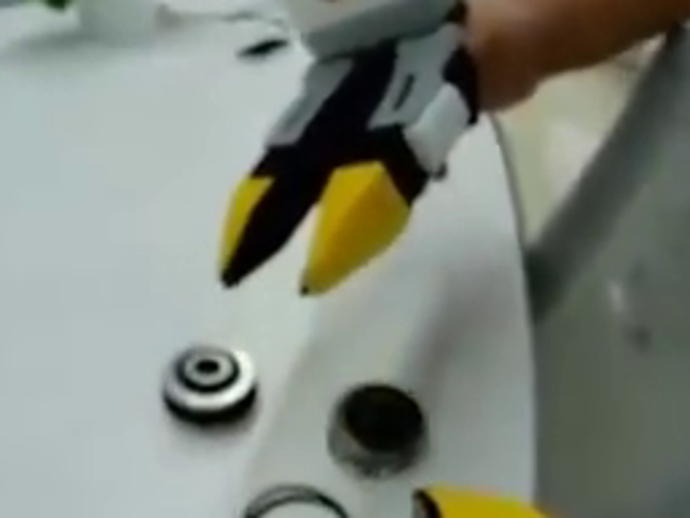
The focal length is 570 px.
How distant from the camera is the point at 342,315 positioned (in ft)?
1.051

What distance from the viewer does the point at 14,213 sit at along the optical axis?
0.370 meters

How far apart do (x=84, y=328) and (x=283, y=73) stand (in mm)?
503

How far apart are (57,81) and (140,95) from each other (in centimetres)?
14.4

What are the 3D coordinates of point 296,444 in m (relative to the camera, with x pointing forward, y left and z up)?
(0.244, 0.018, -0.082)

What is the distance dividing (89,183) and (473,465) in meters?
0.350

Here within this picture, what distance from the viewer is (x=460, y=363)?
0.299 m

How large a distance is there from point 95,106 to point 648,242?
0.550 metres

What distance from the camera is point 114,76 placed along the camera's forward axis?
66.7 centimetres

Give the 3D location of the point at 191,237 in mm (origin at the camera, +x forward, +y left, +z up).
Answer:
(369, 101, 14)

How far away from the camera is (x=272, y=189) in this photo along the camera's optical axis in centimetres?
23.1

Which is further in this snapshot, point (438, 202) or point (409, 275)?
point (438, 202)

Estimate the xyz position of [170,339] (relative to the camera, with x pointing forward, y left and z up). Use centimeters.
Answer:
(28.6, 9.0, -4.3)

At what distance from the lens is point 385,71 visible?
0.832 ft

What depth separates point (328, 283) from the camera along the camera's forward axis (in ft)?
0.647

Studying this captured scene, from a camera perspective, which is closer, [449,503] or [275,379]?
[449,503]

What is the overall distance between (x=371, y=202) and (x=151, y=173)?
29.6cm

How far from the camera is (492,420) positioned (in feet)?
0.881

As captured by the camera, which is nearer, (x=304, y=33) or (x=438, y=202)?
(x=304, y=33)

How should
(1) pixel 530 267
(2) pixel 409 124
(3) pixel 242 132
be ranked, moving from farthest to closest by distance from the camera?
(3) pixel 242 132
(1) pixel 530 267
(2) pixel 409 124

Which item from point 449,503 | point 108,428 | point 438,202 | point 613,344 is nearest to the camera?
point 449,503

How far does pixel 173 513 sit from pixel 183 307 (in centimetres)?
13.2

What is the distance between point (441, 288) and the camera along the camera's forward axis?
353 millimetres
